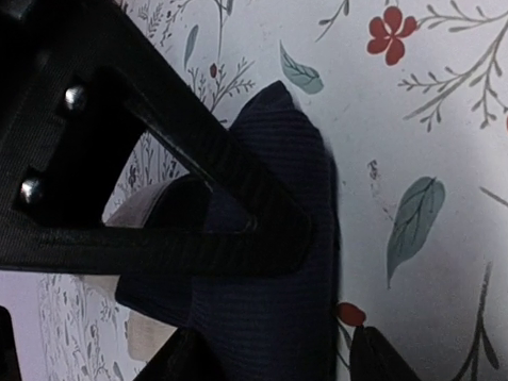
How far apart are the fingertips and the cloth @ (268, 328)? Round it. Around 2 cm
